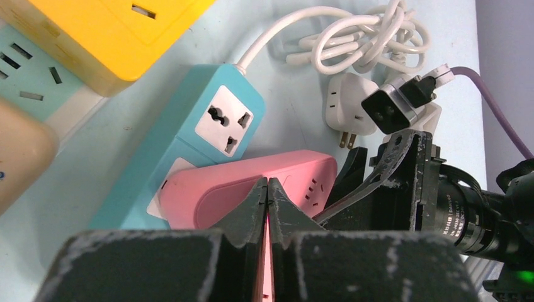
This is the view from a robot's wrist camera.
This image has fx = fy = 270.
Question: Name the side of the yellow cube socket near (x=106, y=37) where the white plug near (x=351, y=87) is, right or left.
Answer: right

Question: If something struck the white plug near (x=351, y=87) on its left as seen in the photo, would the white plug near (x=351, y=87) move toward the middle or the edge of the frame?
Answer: the edge

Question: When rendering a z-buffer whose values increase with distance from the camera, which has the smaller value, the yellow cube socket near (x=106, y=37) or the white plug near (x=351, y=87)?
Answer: the yellow cube socket

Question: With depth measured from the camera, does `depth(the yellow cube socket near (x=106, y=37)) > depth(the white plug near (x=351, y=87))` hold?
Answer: no

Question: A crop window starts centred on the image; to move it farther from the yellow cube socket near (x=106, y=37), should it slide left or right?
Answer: right

